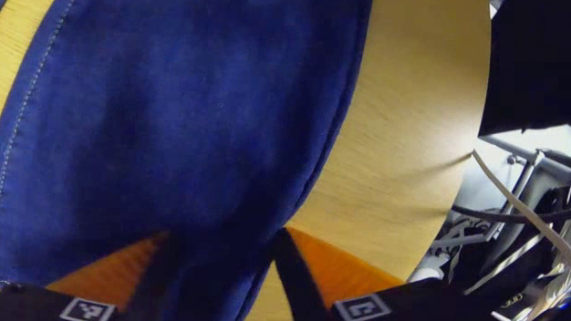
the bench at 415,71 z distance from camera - 162 mm.
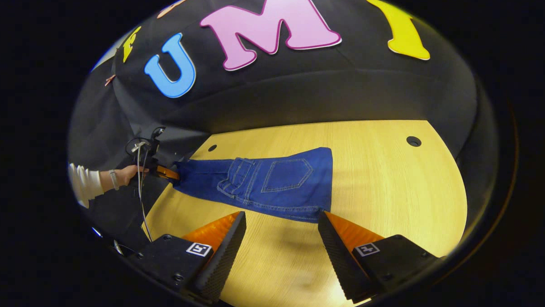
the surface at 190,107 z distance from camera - 571 mm.
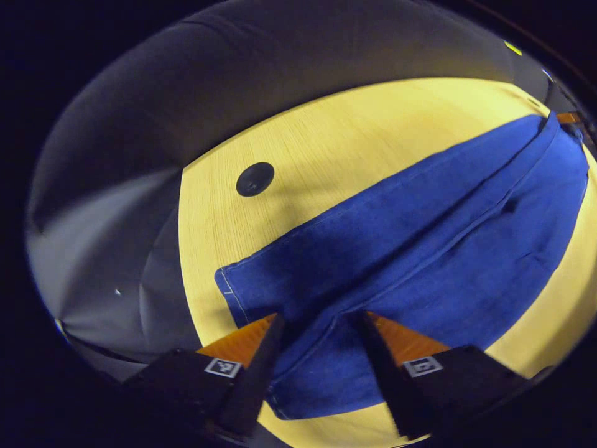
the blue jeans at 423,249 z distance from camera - 125 mm.
